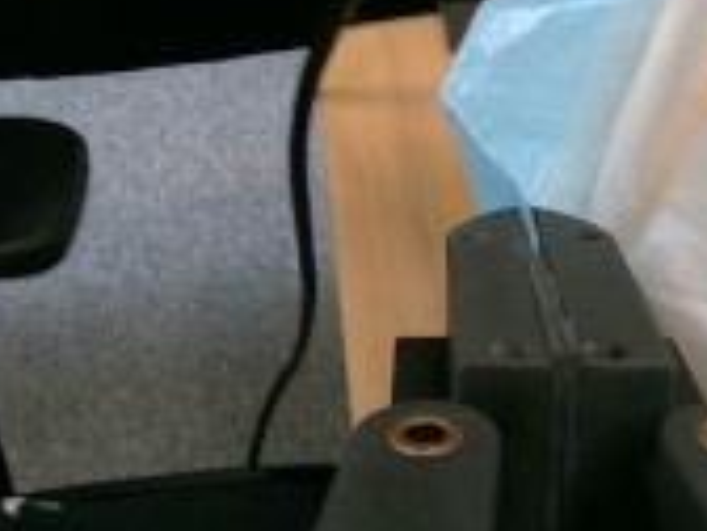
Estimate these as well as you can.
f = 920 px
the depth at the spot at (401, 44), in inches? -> The camera is 18.1 in from the spot at (401, 44).
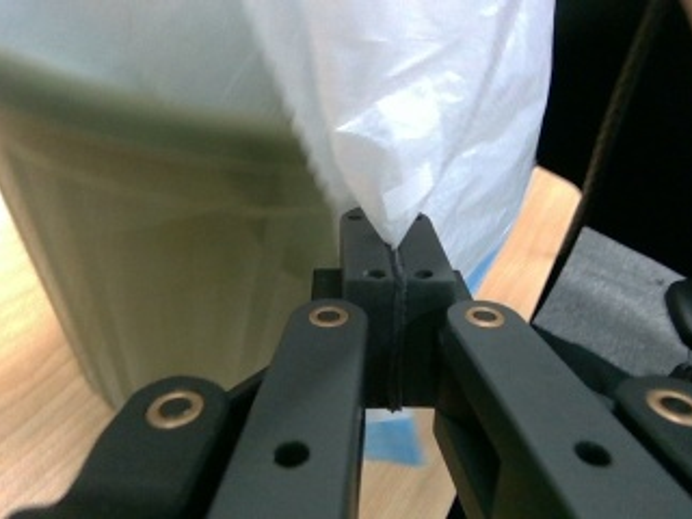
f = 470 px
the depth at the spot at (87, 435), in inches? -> The camera is 9.4 in from the spot at (87, 435).
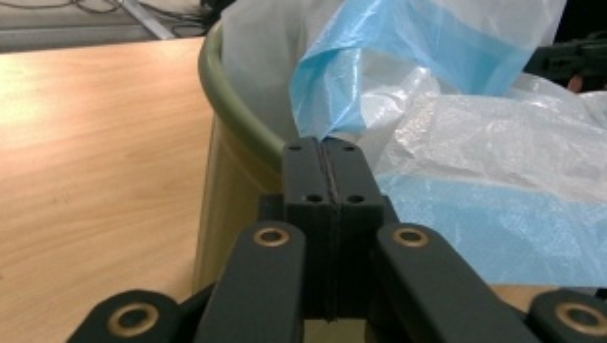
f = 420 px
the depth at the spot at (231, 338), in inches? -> The camera is 2.1 in from the spot at (231, 338).
